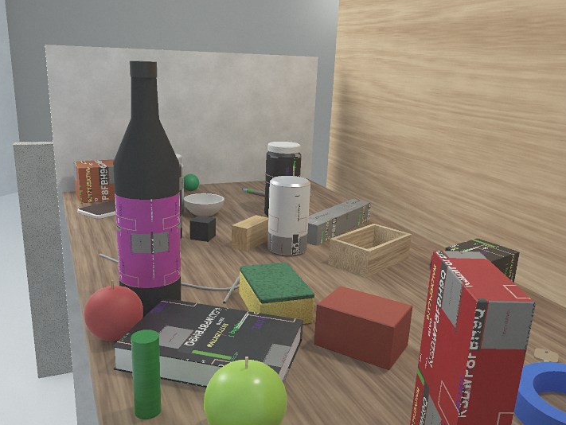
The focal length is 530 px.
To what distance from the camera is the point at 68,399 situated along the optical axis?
6.449 ft

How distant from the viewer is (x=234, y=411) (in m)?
0.415

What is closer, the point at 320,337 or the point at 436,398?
the point at 436,398

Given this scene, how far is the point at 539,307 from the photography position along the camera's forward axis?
72.4 centimetres

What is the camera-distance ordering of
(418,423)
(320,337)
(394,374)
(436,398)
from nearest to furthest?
1. (436,398)
2. (418,423)
3. (394,374)
4. (320,337)

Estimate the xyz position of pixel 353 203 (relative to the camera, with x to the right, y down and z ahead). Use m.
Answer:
(0.140, -0.018, 1.060)

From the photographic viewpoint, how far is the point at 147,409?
467 mm

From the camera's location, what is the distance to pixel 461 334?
354 mm

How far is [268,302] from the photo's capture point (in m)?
0.624

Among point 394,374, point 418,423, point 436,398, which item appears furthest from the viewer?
point 394,374

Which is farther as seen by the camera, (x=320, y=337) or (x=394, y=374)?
(x=320, y=337)

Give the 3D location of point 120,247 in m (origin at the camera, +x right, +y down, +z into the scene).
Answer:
(-0.195, 0.042, 0.636)

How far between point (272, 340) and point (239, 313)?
69 mm

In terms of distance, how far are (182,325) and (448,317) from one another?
0.307 metres

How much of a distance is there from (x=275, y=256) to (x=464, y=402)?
0.533 meters

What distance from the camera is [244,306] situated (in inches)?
27.20

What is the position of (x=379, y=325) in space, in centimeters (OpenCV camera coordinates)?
(10.1, 11.8, 55.4)

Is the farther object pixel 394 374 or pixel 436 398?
pixel 394 374

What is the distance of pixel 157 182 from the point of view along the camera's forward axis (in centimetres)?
60.6

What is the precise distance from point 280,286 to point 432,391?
27.8 centimetres

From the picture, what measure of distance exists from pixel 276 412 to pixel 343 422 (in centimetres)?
8.4

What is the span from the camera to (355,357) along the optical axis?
57.9 centimetres

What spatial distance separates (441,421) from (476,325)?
95 mm
